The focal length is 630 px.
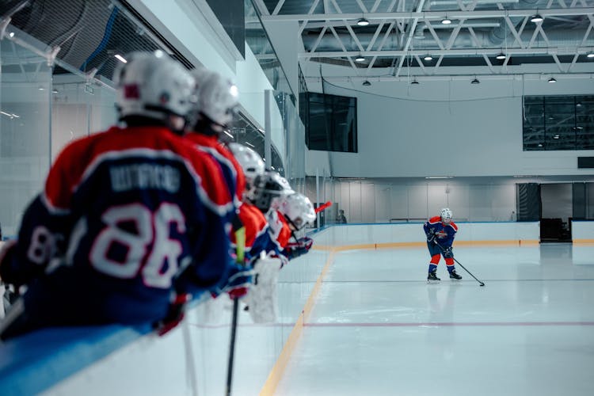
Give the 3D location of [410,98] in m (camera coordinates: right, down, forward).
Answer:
(4.02, -3.52, 22.39)

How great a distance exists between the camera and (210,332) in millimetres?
2023

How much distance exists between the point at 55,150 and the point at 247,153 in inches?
160

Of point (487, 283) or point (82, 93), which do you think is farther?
point (487, 283)

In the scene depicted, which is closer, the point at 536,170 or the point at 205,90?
the point at 205,90

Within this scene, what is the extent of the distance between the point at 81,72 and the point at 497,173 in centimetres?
1894

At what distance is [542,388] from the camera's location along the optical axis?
453 centimetres

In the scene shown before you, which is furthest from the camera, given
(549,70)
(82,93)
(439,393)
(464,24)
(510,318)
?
(549,70)

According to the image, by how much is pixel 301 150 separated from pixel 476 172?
53.8ft

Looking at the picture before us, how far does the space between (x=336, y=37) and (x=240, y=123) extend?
11293 mm

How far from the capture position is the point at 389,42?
17.4 m

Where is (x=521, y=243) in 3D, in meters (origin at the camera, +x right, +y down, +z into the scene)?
(6.98, 1.42, 19.69)

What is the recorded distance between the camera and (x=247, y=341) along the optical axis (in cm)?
309

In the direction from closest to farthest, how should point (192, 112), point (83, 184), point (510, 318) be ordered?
point (83, 184) < point (192, 112) < point (510, 318)

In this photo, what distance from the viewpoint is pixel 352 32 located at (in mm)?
15367

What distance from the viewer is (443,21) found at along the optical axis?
42.2 feet

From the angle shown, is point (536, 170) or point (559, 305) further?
point (536, 170)

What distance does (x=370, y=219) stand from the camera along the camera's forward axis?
22.2 metres

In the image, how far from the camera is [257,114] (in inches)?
198

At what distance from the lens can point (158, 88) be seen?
1326 mm

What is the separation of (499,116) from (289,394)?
1990cm

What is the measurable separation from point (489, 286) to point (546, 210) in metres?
14.0

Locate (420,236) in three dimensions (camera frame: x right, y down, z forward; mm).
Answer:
(3748, 1162, 19141)
